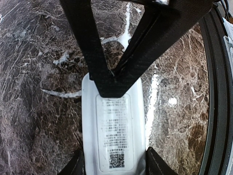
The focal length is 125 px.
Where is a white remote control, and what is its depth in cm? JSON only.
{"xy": [112, 146], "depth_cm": 7.9}
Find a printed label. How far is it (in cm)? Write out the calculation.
Pixel: (113, 127)
Opposite edges: (97, 134), (132, 132)
Span in pixels = √((132 - 97)² + (134 - 132)²) = 35 px
True span ≈ 2.3 cm
Distance = focal length × true span / span in pixels = 125 × 2.3 / 35 = 8.2 cm
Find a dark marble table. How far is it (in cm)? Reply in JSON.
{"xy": [36, 109], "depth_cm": 10.3}
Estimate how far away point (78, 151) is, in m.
0.084
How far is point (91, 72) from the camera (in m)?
0.064
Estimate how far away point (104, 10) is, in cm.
14.0
